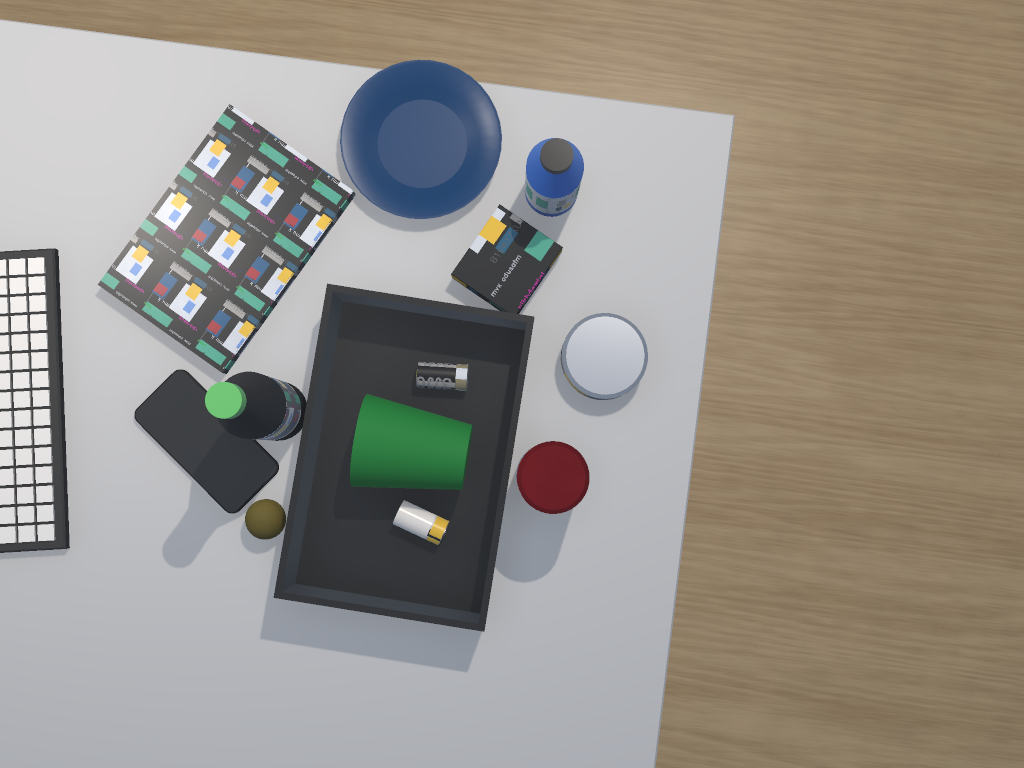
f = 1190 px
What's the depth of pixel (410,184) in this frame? roughly 121 cm
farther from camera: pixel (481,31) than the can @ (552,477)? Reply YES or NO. YES
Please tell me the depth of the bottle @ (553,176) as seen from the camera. roughly 109 cm
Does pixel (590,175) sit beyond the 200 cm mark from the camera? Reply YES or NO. NO
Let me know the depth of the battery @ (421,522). roughly 116 cm
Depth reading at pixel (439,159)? roughly 121 cm
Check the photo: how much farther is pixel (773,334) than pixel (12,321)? roughly 63 cm
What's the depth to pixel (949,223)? roughly 183 cm
